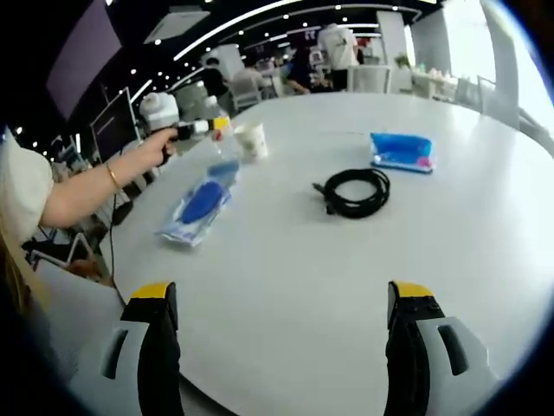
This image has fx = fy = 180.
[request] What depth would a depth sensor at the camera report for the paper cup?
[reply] roughly 0.373 m
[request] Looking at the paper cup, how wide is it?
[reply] roughly 0.054 m
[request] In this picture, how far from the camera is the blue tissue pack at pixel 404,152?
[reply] roughly 0.285 m
